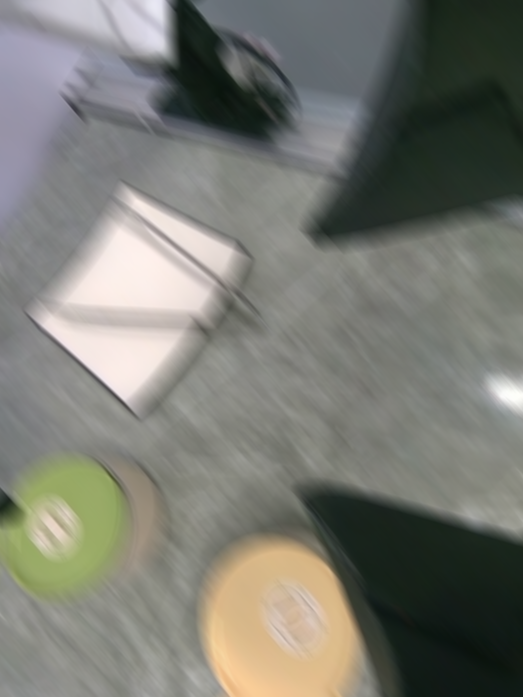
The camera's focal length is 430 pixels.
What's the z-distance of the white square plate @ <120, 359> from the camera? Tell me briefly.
Around 48.5cm.
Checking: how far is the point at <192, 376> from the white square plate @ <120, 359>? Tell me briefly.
Estimated: 9.0cm.
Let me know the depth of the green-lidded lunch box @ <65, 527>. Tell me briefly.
38.1cm, roughly.
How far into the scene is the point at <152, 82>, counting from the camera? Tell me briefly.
Estimated at 63.7cm.
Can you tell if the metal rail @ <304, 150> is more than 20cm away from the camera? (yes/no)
yes
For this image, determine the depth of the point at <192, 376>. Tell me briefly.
Close to 46.6cm.
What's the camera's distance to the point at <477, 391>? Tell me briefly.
Its depth is about 37.1cm.
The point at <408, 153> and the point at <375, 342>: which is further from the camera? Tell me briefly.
The point at <375, 342> is farther.
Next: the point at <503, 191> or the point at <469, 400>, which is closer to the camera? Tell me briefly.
I'd say the point at <503, 191>.
